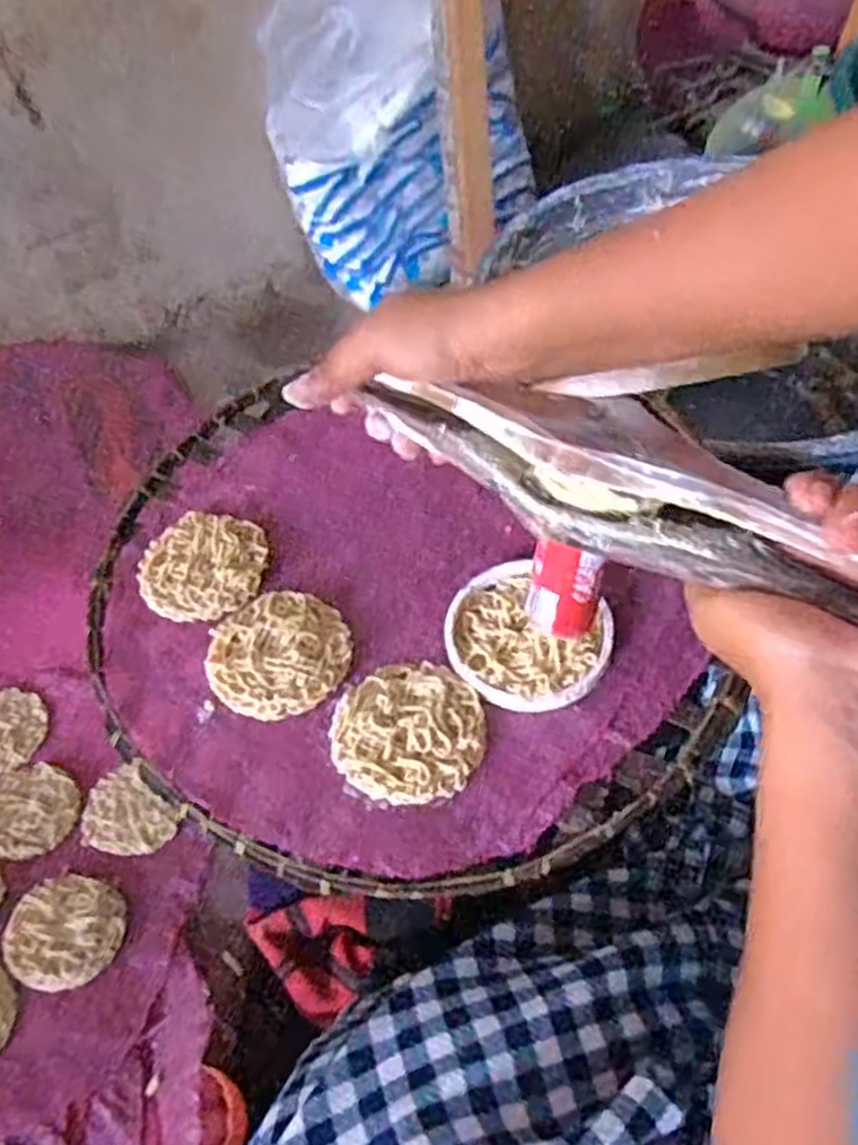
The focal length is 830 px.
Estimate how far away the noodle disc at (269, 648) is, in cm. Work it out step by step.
Opposite edges: (205, 657), (352, 656)
Actual size ≈ 8.0 cm
Size in the image = √((352 - 205)² + (657 - 656)²) = 147 px
Depth = focal length · actual size / size in the image = 830 · 8.0 / 147 = 45.2 cm
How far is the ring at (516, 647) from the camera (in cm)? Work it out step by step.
Opposite edges: (443, 634), (614, 634)
Actual size ≈ 9.1 cm
Size in the image = 614 - 443 = 171 px
Depth = focal length · actual size / size in the image = 830 · 9.1 / 171 = 44.2 cm
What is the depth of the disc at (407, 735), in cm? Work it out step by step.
Opposite edges: (328, 735), (486, 735)
Actual size ≈ 7.9 cm
Size in the image = 486 - 328 = 158 px
Depth = focal length · actual size / size in the image = 830 · 7.9 / 158 = 41.5 cm
